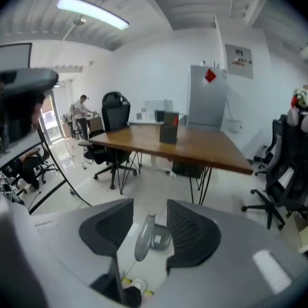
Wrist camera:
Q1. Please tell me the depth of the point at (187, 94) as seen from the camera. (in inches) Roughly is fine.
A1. Depth: 52 inches.

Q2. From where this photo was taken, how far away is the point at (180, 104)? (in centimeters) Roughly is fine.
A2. Depth: 168 centimeters.

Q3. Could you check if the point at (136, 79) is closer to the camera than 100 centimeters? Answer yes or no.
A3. no

